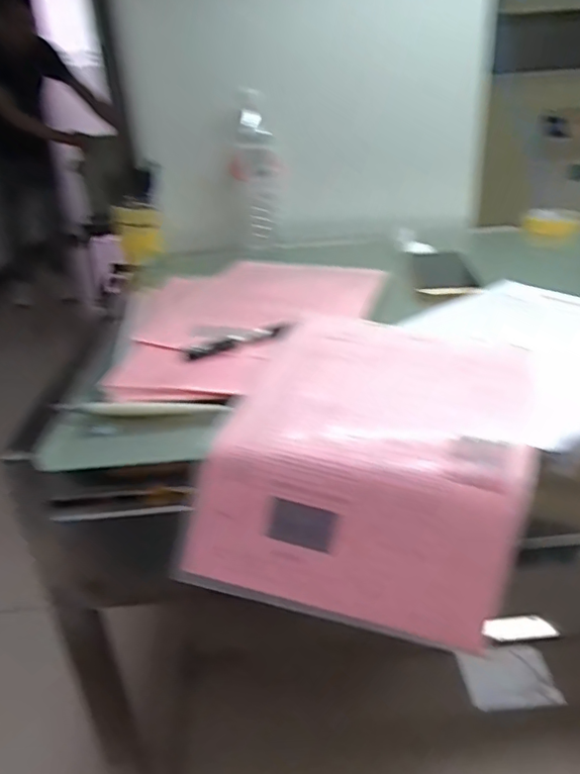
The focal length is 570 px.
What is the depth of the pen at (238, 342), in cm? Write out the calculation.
Opposite edges: (183, 355), (292, 324)
Actual size across the line of sight ≈ 10.7 cm
Size in pixels = √((292 − 183)² + (355 − 324)²) = 113 px
Depth = focal length × actual size ÷ size in pixels = 570 × 10.7 ÷ 113 = 54.0 cm
